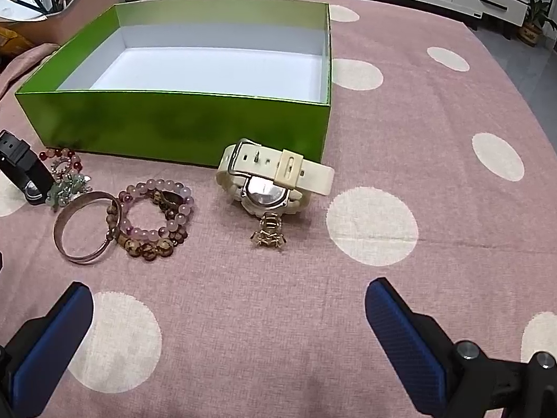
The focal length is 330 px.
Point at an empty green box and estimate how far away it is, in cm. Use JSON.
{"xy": [176, 122], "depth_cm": 23.3}
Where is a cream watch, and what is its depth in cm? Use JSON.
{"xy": [271, 176], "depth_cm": 18.9}
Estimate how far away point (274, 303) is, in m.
0.195
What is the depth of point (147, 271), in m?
0.214
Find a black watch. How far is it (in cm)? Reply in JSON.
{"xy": [22, 163], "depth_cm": 22.6}
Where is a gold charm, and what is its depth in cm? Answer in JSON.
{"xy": [269, 235], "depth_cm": 21.7}
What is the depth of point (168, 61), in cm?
38.0
